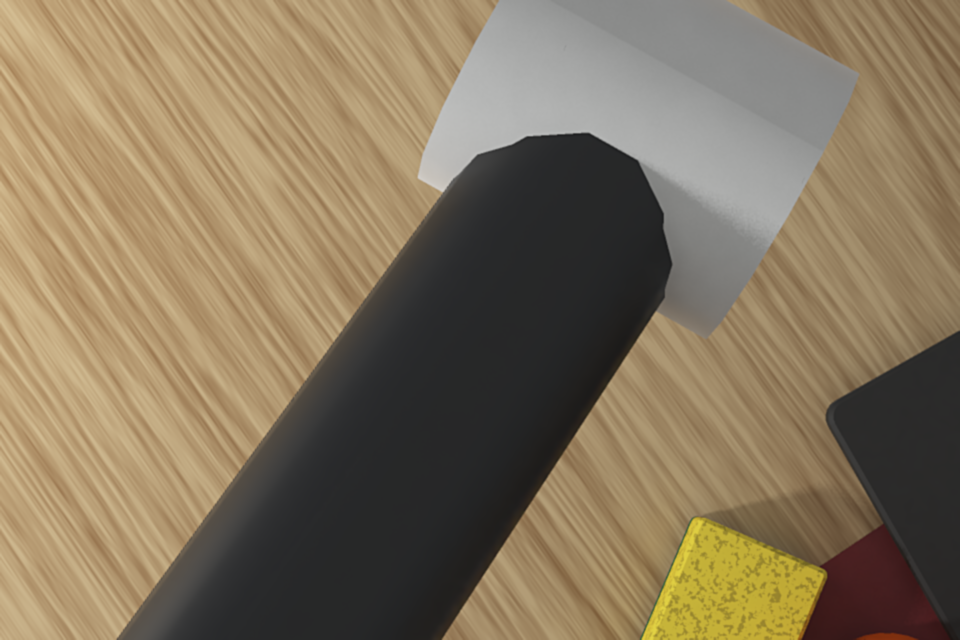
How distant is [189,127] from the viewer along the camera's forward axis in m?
0.94

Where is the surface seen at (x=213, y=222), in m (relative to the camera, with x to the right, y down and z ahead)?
(-0.133, -0.049, 0.935)

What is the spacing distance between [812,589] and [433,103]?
0.30 meters

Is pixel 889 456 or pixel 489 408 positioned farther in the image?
pixel 889 456

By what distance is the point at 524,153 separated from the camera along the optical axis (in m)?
0.47

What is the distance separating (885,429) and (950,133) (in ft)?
0.50

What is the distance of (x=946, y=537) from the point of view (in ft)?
2.98

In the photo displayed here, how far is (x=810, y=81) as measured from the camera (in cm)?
47.9

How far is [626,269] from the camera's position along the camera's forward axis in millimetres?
468

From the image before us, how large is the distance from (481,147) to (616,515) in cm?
46.7

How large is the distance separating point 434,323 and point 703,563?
0.47m

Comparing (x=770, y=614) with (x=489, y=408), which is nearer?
(x=489, y=408)

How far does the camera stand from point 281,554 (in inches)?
16.68

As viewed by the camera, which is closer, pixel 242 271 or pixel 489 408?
pixel 489 408

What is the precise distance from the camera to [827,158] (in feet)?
3.08

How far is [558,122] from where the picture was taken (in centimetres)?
47.4

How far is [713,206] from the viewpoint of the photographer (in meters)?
0.47

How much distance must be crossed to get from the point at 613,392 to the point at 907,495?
0.15 metres

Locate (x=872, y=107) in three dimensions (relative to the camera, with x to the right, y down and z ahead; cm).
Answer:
(19.7, -10.6, 94.1)

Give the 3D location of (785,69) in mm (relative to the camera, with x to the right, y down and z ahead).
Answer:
(78, -64, 479)

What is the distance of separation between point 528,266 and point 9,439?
534 millimetres
